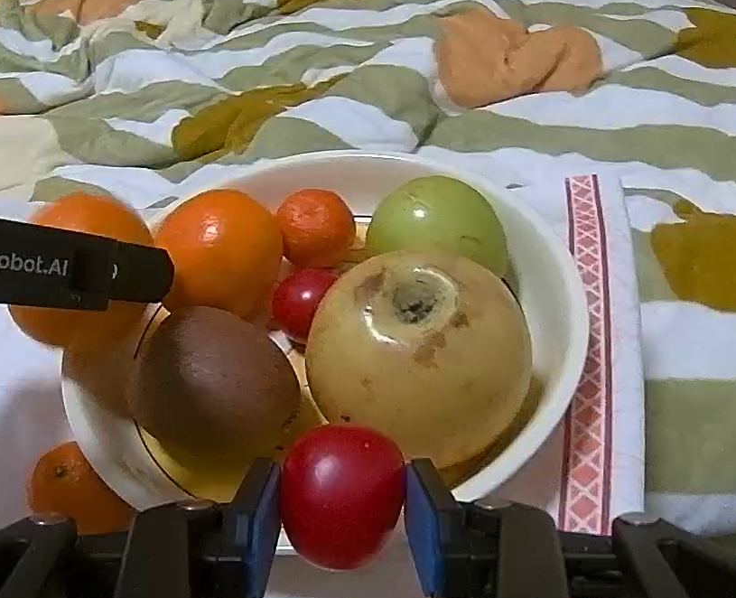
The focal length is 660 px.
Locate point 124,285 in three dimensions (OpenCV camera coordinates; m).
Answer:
(-0.069, -0.004, 0.184)

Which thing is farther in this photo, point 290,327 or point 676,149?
point 676,149

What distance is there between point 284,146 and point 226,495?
47.3 centimetres

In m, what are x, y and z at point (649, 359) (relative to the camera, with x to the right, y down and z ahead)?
(0.183, 0.038, 0.409)

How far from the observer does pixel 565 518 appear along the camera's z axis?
211 mm

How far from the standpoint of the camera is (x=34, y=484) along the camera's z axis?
0.21 m

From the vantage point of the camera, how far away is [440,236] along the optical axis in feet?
0.82

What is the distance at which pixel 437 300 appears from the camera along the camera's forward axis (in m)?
0.20

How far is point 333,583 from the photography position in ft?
0.68

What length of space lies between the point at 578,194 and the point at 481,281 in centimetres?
16.6

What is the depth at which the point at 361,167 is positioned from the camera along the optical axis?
0.32 meters

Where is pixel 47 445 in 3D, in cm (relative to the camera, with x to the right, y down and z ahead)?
(-13.4, 6.1, 25.6)

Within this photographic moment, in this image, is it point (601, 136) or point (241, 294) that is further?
point (601, 136)

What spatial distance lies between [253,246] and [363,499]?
157mm

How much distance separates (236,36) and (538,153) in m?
0.57

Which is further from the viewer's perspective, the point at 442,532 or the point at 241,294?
the point at 241,294

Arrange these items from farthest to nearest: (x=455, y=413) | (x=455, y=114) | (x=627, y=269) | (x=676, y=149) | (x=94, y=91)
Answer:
(x=94, y=91) > (x=455, y=114) > (x=676, y=149) > (x=627, y=269) > (x=455, y=413)

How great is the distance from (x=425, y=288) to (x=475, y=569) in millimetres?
112

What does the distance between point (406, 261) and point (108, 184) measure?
620 millimetres

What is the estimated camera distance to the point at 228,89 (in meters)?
0.84

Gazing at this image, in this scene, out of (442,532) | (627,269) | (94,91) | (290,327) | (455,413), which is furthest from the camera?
(94,91)

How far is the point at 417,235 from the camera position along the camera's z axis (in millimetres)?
253

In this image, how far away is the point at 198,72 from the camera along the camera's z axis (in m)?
0.87
